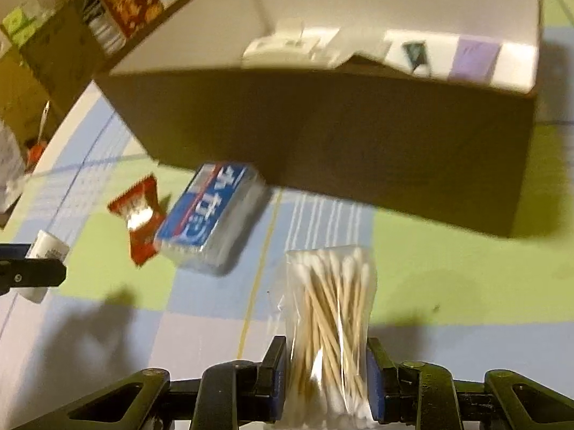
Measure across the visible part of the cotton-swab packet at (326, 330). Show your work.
Actual span ≈ 6.4 cm
Edges: (326, 248), (326, 428)
Span in the image = 428 - 248 = 180 px
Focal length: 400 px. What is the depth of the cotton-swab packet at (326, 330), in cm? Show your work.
Distance from the camera = focal length × actual span / span in the image = 400 × 6.4 / 180 = 14.2 cm
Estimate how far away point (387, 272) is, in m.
0.247
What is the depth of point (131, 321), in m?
0.277
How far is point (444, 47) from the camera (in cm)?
35.5
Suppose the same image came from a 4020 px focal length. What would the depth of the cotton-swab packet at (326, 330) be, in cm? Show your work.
Distance from the camera = focal length × actual span / span in the image = 4020 × 6.4 / 180 = 142.9 cm
